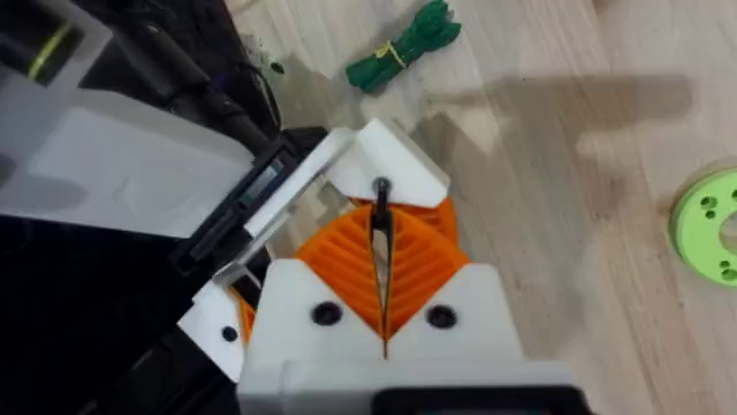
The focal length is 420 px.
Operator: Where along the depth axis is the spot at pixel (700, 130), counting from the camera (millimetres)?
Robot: 312
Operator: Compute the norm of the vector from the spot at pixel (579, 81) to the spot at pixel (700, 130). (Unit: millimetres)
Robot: 93
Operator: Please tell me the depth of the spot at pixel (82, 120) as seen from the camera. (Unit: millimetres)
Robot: 147
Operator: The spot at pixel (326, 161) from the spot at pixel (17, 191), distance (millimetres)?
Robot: 116
